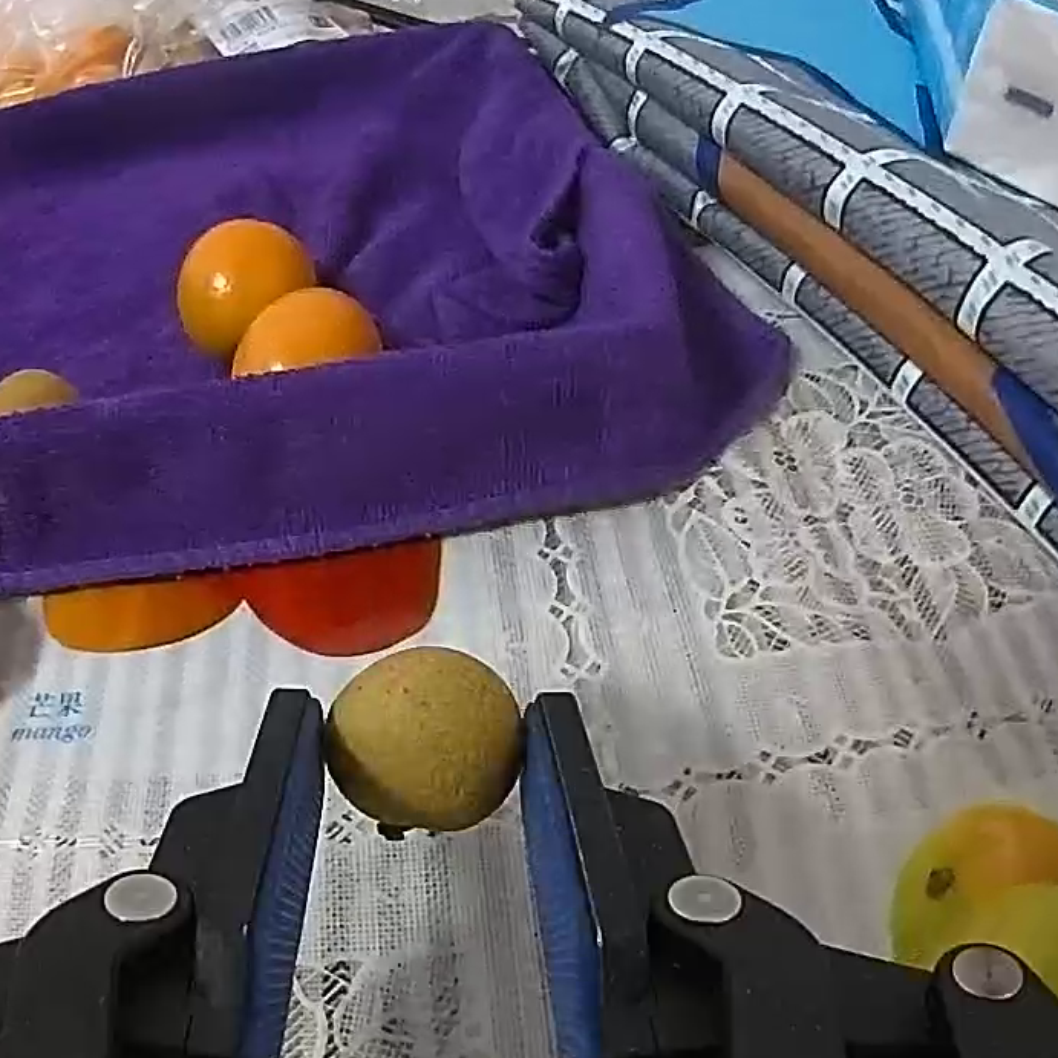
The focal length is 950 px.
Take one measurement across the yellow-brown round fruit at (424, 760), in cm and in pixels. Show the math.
Actual span ~ 2.3 cm
Edges: (417, 648), (429, 831)
Span in the image = sqrt((429 - 417)**2 + (831 - 648)**2) = 183 px
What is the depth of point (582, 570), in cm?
17.6
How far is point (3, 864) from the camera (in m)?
0.141
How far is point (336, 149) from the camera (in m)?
0.303
